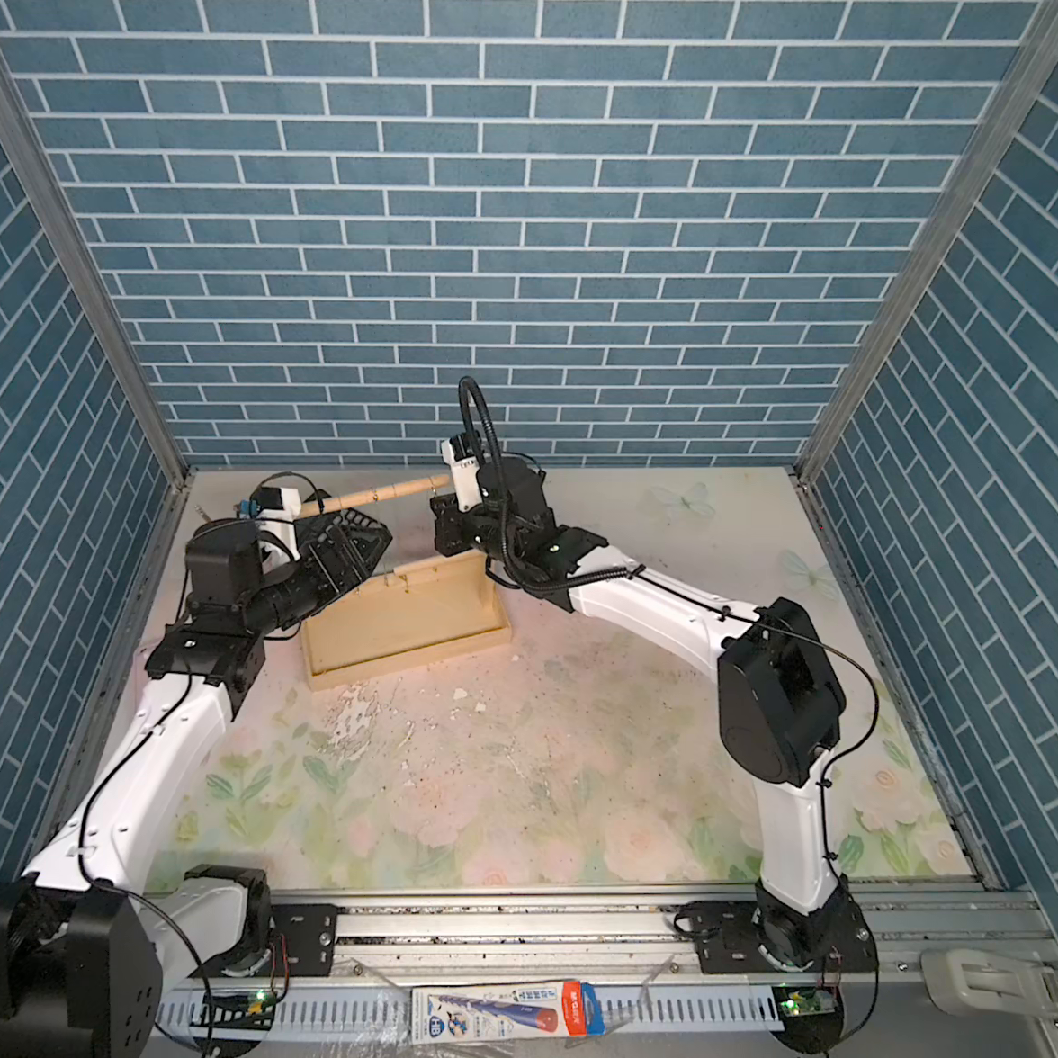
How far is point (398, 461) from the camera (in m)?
1.27
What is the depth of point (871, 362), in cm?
107.8
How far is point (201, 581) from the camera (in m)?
0.59
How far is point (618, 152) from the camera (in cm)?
84.5
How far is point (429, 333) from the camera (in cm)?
104.7
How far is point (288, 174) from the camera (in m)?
0.86
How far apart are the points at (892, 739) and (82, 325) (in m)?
1.30
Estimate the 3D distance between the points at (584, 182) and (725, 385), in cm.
44.0
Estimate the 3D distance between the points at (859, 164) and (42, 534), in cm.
117.2
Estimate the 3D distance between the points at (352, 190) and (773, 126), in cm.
53.8
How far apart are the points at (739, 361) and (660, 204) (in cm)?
31.9
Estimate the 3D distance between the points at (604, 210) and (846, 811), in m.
0.85
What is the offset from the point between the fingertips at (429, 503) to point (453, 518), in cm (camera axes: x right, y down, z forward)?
3.5, 2.2, -9.5
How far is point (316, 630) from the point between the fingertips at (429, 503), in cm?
28.6
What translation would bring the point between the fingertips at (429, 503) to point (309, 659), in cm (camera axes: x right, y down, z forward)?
-17.7, 22.4, 6.4
